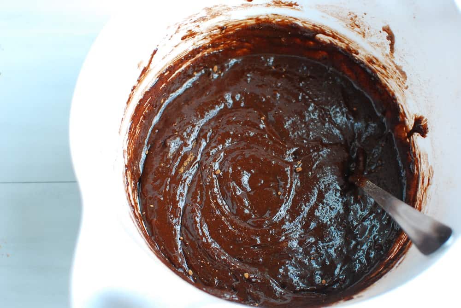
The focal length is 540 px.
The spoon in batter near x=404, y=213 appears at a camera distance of 16 inches.
